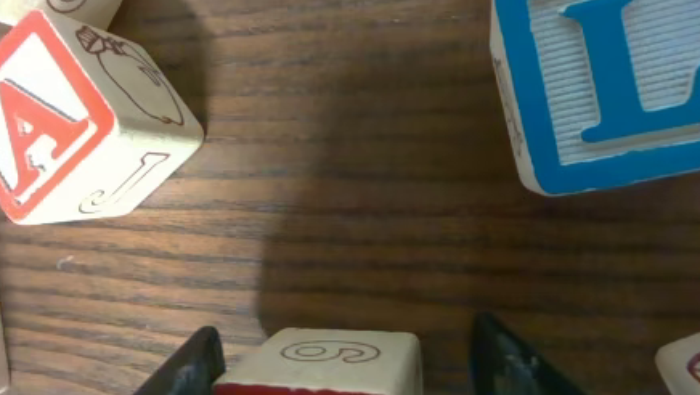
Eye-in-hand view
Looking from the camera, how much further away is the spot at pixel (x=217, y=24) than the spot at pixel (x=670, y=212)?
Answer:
0.020 m
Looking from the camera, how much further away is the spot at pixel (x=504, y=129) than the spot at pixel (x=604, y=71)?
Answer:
0.032 m
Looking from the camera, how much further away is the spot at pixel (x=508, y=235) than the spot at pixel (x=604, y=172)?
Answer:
0.032 m
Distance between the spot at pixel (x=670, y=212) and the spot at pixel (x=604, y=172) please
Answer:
0.035 m
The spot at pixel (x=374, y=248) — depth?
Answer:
0.106 m
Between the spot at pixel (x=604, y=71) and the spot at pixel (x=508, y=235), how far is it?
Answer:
0.040 m
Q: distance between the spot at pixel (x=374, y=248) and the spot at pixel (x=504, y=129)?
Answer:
0.034 m
